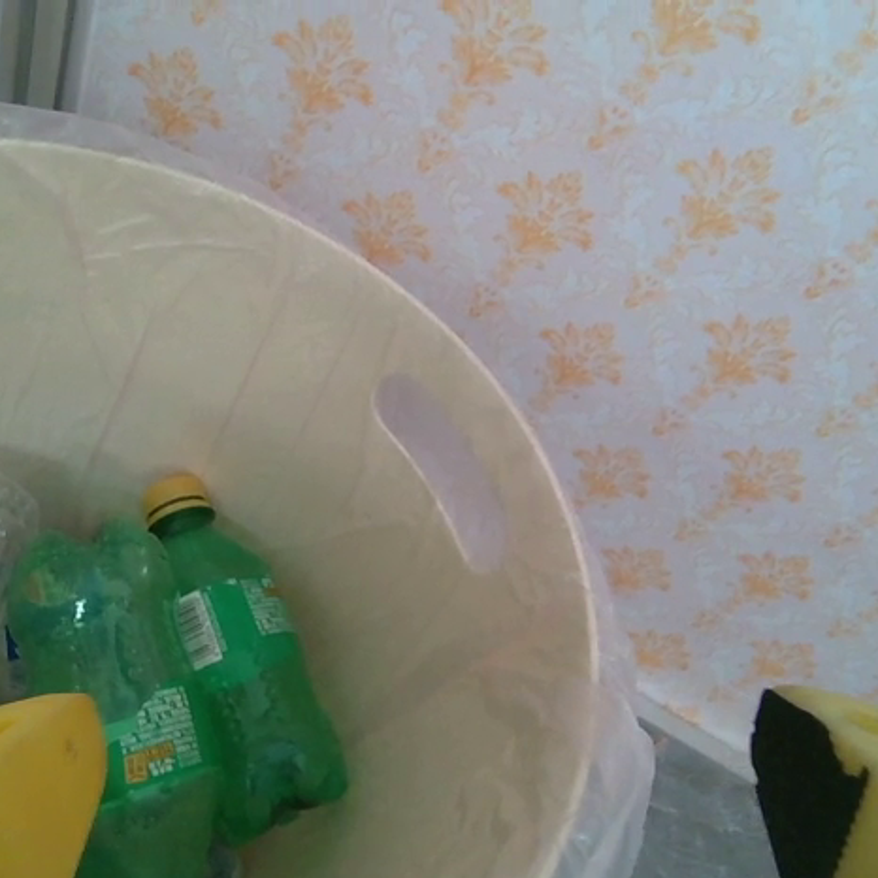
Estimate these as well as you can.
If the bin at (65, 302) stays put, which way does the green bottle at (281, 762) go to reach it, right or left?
left
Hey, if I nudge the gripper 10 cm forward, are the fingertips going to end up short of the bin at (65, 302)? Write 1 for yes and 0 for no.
1
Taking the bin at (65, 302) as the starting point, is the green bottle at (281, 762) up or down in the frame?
down
